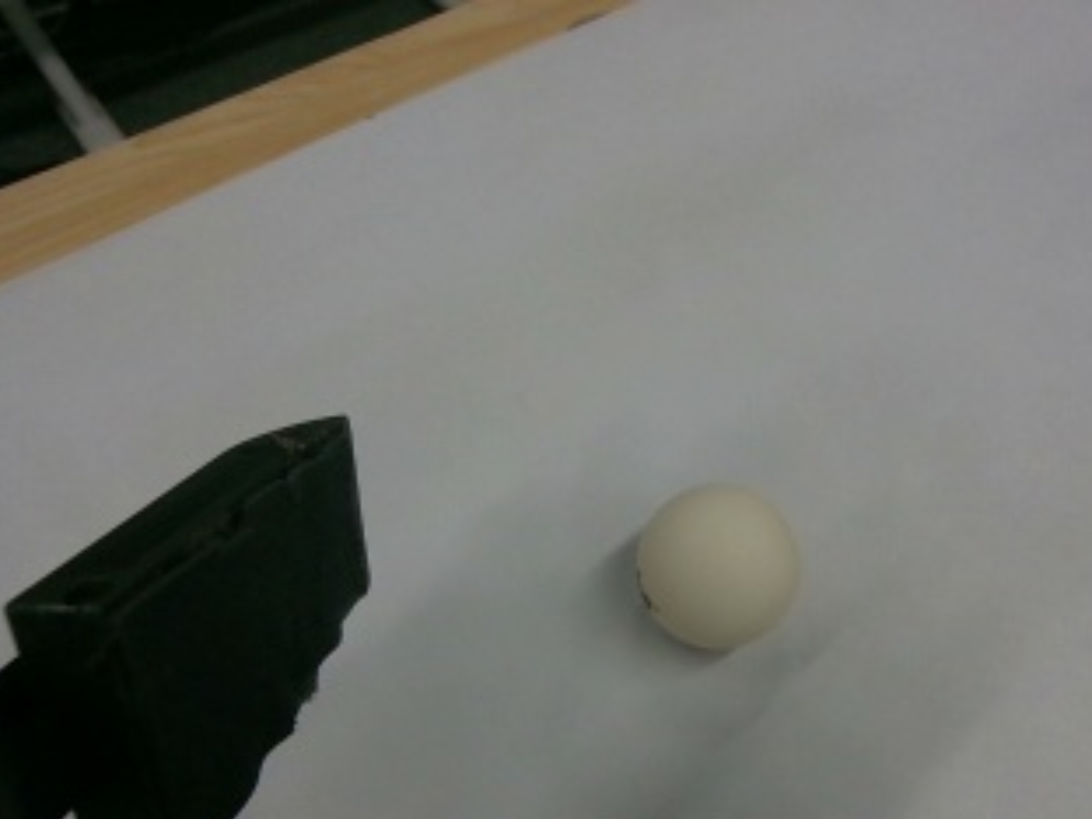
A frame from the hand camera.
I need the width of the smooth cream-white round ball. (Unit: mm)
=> 37 mm
